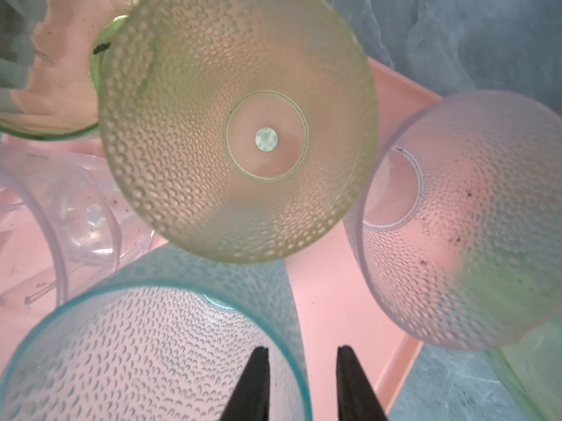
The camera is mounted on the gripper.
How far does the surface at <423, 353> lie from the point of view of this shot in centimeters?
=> 21 cm
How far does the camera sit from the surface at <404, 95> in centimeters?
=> 17 cm
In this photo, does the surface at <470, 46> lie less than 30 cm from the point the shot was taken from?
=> yes
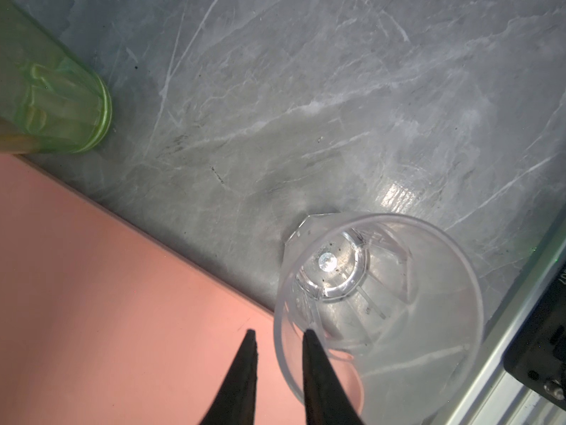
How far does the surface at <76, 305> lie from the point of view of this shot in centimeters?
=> 17 cm
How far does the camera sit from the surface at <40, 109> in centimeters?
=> 12 cm
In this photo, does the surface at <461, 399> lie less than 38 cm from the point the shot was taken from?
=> yes
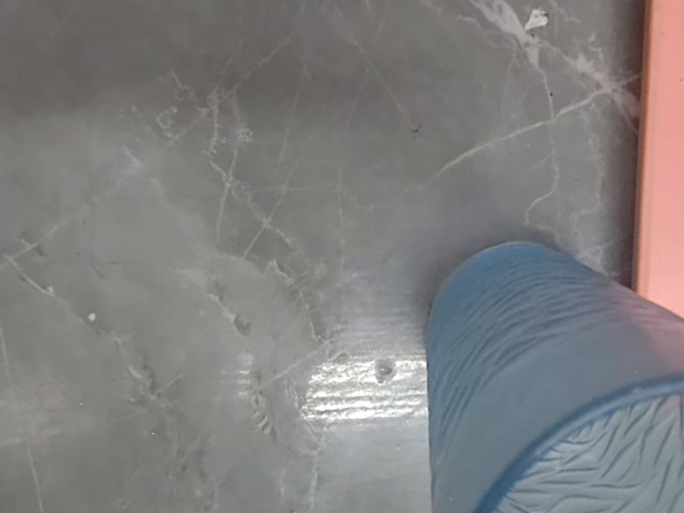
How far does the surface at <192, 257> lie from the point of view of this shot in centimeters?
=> 24 cm
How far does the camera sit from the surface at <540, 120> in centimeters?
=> 22 cm
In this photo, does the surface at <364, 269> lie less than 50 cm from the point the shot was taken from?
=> yes
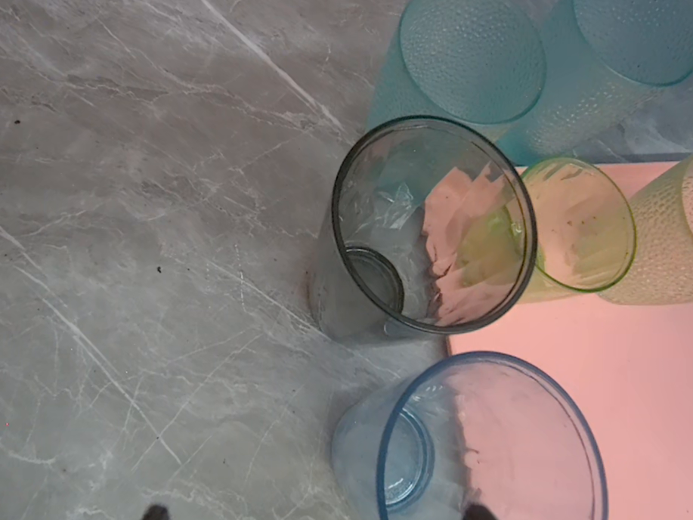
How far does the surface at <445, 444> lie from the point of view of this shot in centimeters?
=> 30 cm
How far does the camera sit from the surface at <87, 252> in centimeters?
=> 30 cm
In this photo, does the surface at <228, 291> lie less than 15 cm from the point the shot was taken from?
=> no
